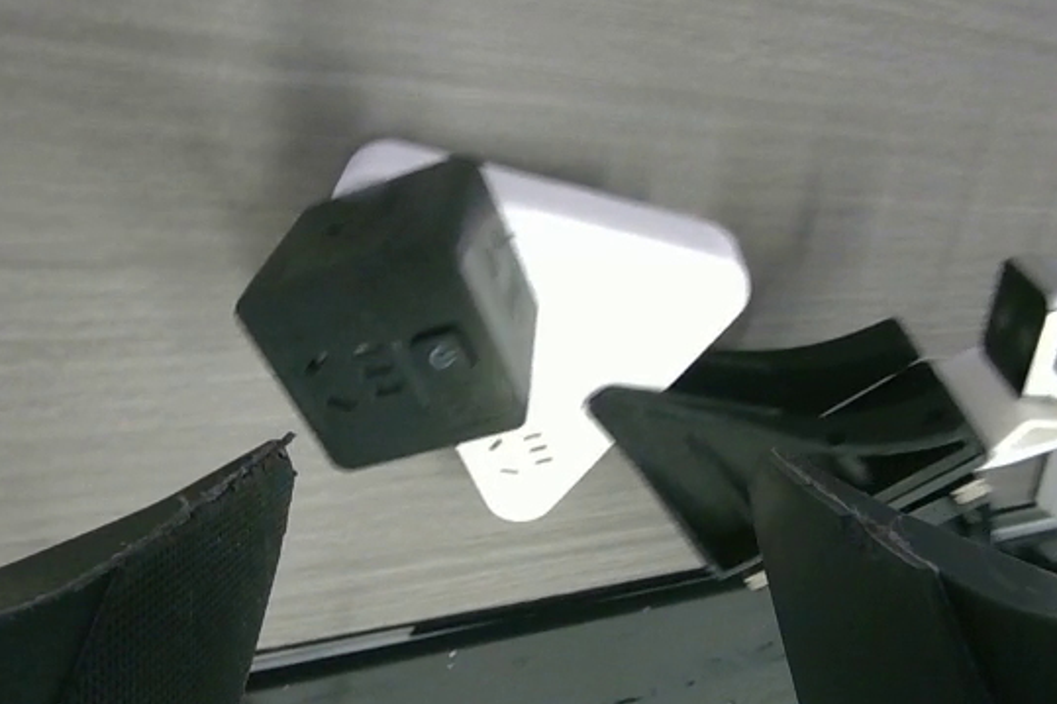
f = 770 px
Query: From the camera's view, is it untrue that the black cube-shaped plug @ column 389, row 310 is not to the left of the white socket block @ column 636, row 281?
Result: yes
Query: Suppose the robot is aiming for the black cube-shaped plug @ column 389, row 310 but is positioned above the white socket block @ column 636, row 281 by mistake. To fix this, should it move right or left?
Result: left
